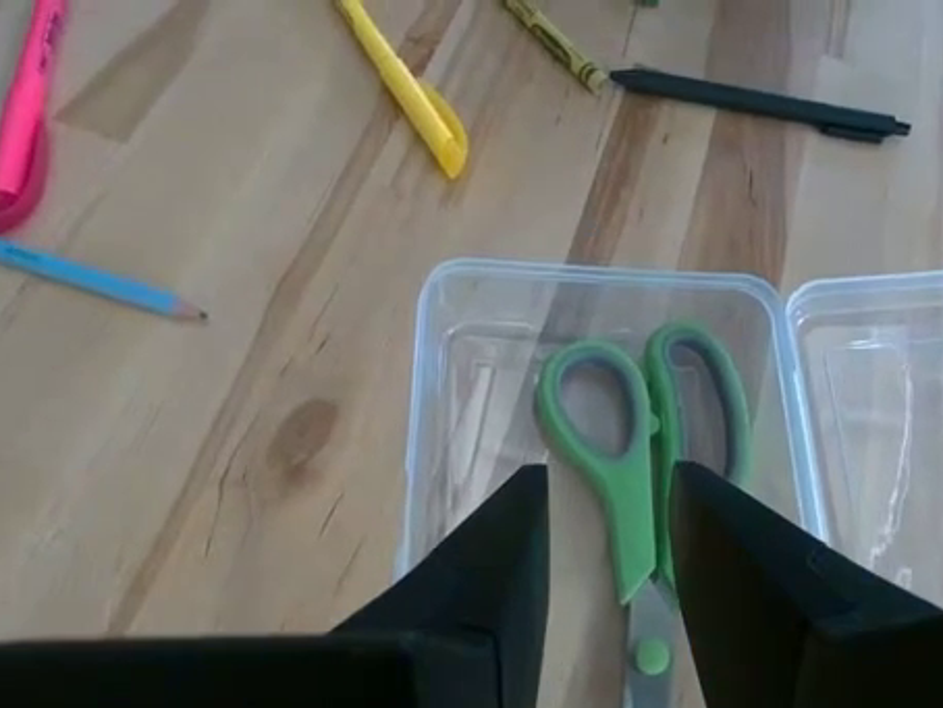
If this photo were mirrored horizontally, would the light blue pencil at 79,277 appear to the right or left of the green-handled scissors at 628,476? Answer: right
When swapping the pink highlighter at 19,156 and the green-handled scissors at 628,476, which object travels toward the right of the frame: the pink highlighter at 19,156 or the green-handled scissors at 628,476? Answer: the pink highlighter
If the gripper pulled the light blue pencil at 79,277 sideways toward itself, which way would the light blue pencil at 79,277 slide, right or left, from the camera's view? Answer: right
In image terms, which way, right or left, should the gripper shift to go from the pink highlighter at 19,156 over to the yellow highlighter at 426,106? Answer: right
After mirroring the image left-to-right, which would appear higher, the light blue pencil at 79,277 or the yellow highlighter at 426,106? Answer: the yellow highlighter
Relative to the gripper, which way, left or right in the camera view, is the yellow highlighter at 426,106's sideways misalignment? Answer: left
